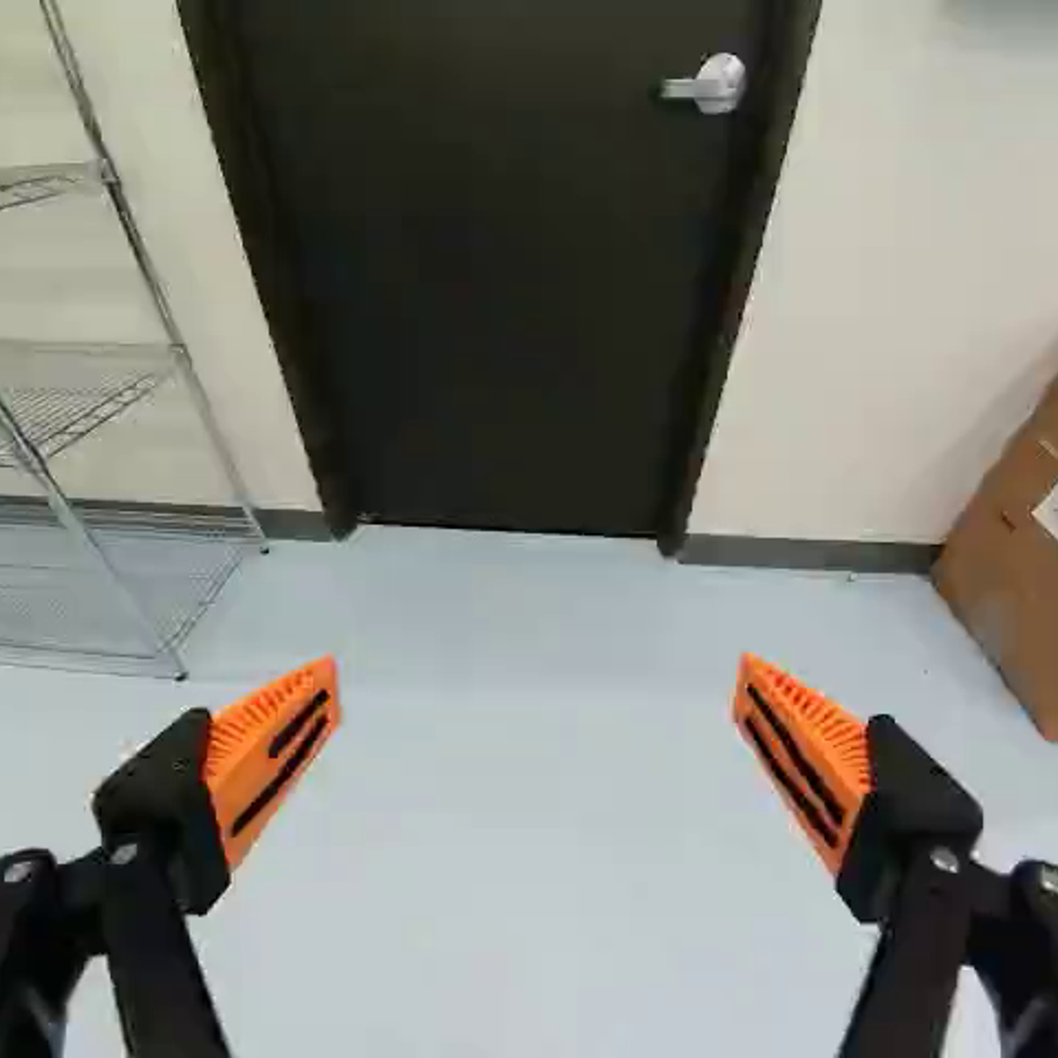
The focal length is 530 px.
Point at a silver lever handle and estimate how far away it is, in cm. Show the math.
Pixel: (706, 84)
Opposite edges: (662, 83), (746, 83)
Apparent size = 746 - 662 = 84 px
True size ≈ 13.7 cm
Depth = focal length * true size / apparent size = 530 * 13.7 / 84 = 86.4 cm
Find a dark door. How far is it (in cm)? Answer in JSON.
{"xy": [488, 265], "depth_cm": 106.8}
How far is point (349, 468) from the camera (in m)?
1.405
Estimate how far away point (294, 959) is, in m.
0.730
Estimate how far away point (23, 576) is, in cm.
129.7
